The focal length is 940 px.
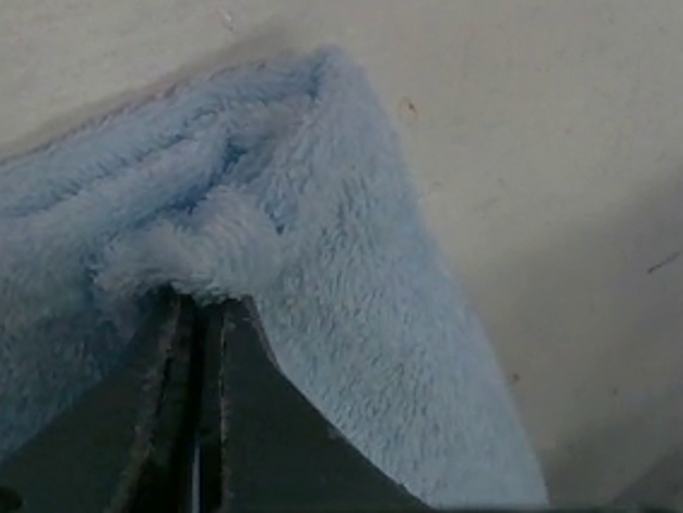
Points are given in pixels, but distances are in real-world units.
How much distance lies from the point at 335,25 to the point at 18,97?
2.32 inches

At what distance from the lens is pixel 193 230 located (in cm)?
15.0

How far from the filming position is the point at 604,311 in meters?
0.220

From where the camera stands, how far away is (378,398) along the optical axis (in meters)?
0.174

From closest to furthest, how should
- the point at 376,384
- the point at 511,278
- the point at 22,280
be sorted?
the point at 22,280 < the point at 376,384 < the point at 511,278

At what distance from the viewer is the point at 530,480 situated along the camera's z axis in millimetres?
208

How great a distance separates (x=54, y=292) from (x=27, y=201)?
0.62 inches

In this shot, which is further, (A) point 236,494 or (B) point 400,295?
(B) point 400,295

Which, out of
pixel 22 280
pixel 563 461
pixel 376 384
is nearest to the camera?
pixel 22 280

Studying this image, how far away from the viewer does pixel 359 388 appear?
6.75 inches

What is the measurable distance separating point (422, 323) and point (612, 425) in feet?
0.247

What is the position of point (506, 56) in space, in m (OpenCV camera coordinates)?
(0.033, -0.041, 0.190)

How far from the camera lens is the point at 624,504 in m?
0.238

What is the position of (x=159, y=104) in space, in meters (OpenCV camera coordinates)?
(-0.030, -0.025, 0.153)

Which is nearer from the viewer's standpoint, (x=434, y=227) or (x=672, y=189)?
(x=434, y=227)

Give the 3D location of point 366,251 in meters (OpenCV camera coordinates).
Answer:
(0.004, -0.001, 0.168)

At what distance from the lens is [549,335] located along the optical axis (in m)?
0.213

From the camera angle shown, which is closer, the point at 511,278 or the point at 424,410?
the point at 424,410

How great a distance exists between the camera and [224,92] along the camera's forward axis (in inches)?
6.22

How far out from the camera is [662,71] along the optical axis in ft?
0.702

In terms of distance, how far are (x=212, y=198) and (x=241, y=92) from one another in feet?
0.064

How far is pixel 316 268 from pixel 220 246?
2.1 cm

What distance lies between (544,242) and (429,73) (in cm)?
4.8
